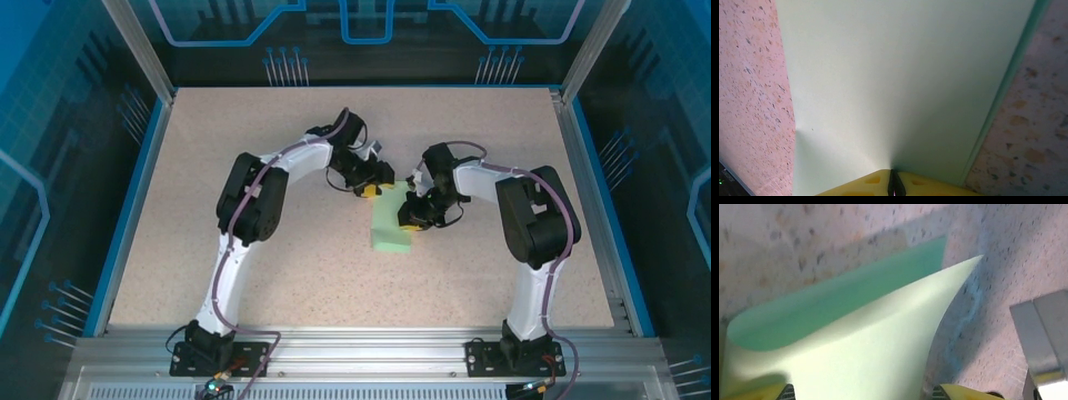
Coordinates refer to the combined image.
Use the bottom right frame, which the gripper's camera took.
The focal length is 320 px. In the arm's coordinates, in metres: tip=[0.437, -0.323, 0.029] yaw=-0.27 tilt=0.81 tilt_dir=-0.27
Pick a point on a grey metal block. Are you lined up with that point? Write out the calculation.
Grey metal block: pixel (1062, 346)
Where the gripper would land, going straight down: (825, 368)
Error right in the picture ≈ 0.057 m
Error up in the picture ≈ 0.005 m
Picture right, in the arm's axes = (cos(yaw), sin(yaw)) = (cos(-0.27), sin(-0.27)) = (0.964, -0.267)
Picture up, in the arm's axes = (-sin(yaw), cos(yaw)) = (0.267, 0.964)
Move = error right × picture right + error up × picture up = 0.057 × (0.964, -0.267) + 0.005 × (0.267, 0.964) = (0.056, -0.010) m
Goal = tip + move = (0.437, -0.323) + (0.056, -0.010) = (0.493, -0.333) m
Length of the move = √(0.056² + (-0.010)²) = 0.057 m
Lined up (within 0.02 m)? 0.057 ≥ 0.02, so no
